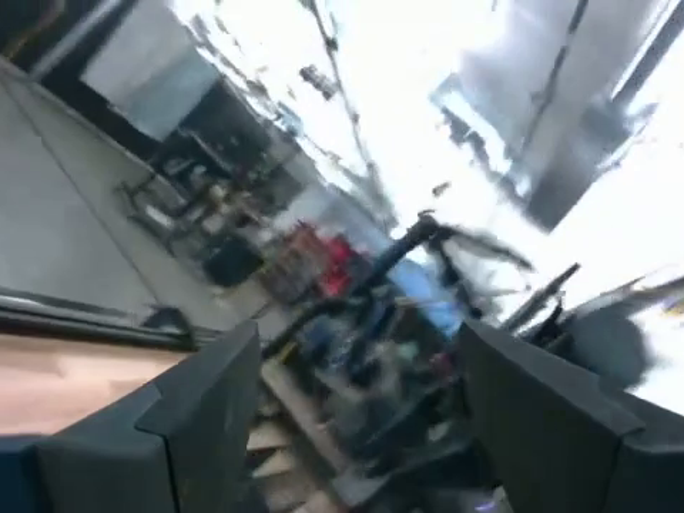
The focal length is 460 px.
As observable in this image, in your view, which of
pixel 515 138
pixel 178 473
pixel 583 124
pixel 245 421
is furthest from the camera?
pixel 515 138

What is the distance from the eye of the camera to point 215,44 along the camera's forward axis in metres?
4.110

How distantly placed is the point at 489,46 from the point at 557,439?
352.1cm

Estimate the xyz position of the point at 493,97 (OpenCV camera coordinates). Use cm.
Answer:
(107.7, -113.2, 334.7)

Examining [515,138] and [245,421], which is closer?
[245,421]

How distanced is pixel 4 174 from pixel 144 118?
1.829m

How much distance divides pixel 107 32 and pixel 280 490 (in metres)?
4.626

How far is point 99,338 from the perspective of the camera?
0.545m

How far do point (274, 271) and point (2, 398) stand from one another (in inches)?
144.19

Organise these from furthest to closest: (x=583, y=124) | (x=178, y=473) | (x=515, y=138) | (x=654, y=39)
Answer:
(x=515, y=138), (x=583, y=124), (x=654, y=39), (x=178, y=473)

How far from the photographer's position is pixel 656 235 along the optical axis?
299.8 cm

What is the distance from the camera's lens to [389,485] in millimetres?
726

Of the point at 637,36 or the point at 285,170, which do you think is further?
the point at 285,170

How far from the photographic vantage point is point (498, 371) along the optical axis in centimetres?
8.8

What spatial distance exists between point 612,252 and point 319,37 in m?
2.879

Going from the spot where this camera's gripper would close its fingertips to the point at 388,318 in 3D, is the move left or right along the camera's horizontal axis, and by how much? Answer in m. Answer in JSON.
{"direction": "right", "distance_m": 0.063}

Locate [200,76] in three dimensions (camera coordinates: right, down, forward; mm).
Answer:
(-1322, -1676, 4234)

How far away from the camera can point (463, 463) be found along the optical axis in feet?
2.304

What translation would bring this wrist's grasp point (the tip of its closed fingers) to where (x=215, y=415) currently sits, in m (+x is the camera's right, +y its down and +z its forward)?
(-0.025, 0.005, -0.037)

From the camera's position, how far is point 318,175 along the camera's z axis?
4.078 meters

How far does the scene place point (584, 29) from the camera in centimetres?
266.6

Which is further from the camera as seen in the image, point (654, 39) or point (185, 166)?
point (185, 166)

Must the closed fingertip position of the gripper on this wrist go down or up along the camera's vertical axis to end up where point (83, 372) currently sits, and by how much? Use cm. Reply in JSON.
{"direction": "down", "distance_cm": 10.4}

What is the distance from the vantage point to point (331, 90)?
157.08 inches

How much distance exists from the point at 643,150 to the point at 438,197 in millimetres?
1473

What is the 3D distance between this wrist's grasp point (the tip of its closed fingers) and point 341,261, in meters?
3.826

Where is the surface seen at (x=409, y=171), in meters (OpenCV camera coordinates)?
(0.565, -0.714, 3.938)
